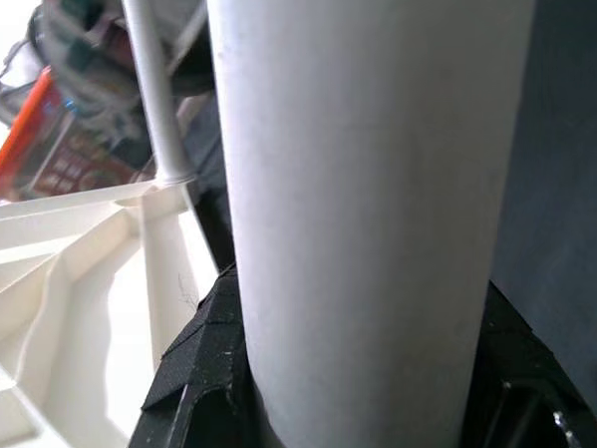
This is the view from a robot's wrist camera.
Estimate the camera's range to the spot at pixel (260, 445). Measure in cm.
About 6.5cm.

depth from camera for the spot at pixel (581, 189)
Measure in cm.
About 14.9cm.

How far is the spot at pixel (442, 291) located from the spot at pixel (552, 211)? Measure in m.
About 0.131m.

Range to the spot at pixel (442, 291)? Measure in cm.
About 5.2cm.

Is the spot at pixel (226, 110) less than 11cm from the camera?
Yes.

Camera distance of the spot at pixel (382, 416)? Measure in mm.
About 55mm.

